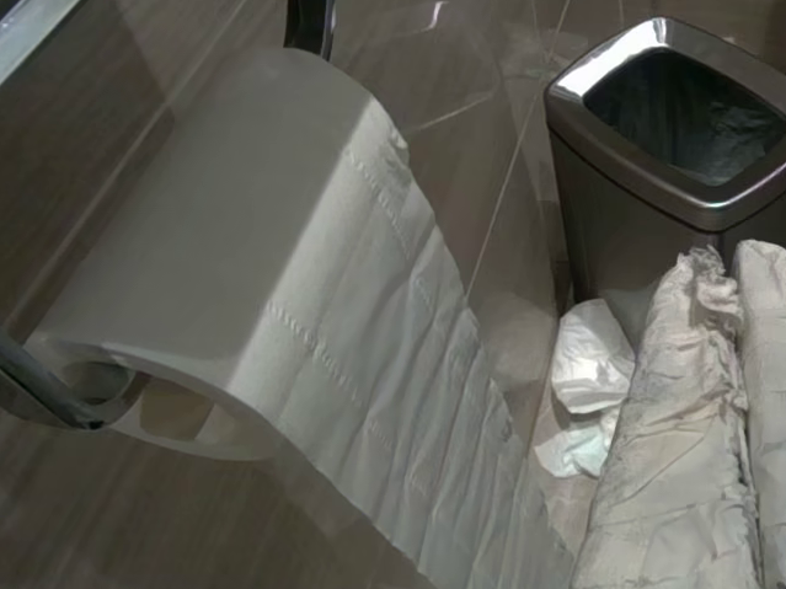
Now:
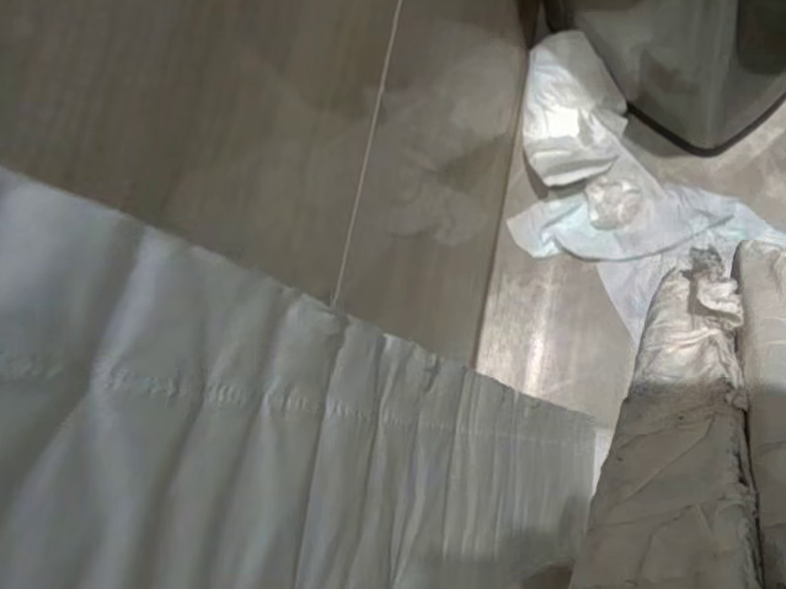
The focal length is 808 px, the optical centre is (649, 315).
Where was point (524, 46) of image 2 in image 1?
[556, 315]
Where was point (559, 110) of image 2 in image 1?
[581, 360]
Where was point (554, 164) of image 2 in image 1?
[576, 396]
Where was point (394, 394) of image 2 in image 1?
[490, 423]
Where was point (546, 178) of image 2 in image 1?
[570, 408]
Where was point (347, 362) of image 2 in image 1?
[475, 375]
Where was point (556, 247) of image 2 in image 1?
[575, 468]
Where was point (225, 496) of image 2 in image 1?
[428, 388]
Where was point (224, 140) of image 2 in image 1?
hidden
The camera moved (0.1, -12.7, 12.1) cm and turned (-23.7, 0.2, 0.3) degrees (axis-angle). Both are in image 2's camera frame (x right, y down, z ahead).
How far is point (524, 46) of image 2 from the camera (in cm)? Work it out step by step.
Match in image 1: (556, 315)
Lens distortion: small
With the camera's turn undone = (556, 315) rotated by (23.7, -0.2, -0.3) degrees = (543, -39)
Disparity in y = -39 - 46 = -85 px
Pixels from centre = -39 - 315 = -354 px
Depth = (focal length * move down - pixels from centre * move ahead) / disparity = (808 * (-12.7) - (-354) * 12.1) / (-85) = (-10261.6 - (-4283.4)) / (-85) = -5978.2 / (-85) = 70.3 cm
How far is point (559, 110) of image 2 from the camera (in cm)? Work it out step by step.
Match in image 1: (581, 360)
Lens distortion: small
With the camera's turn undone = (581, 360) rotated by (23.7, -0.2, -0.3) degrees = (573, 13)
Disparity in y = 13 - 110 = -97 px
Pixels from centre = 13 - 315 = -302 px
Depth = (focal length * move down - pixels from centre * move ahead) / disparity = (808 * (-12.7) - (-302) * 12.1) / (-97) = (-10261.6 - (-3654.2)) / (-97) = -6607.4 / (-97) = 68.1 cm
